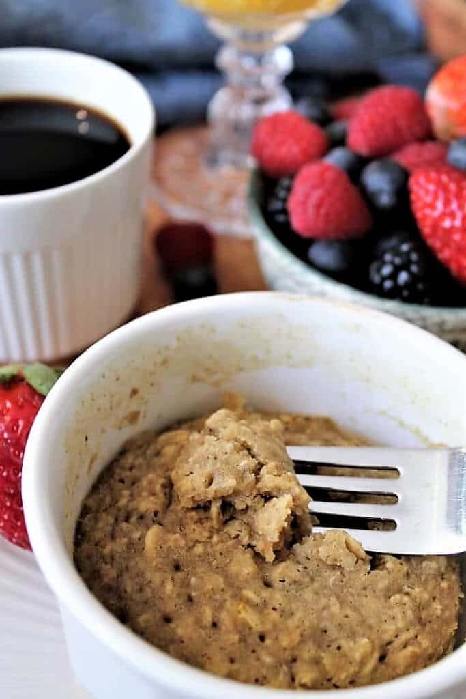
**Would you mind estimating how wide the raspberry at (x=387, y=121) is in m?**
0.018 meters

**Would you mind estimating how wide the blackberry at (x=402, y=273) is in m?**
0.017 meters

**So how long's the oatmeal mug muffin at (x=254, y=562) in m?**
0.084 meters

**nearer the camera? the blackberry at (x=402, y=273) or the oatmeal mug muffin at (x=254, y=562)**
the oatmeal mug muffin

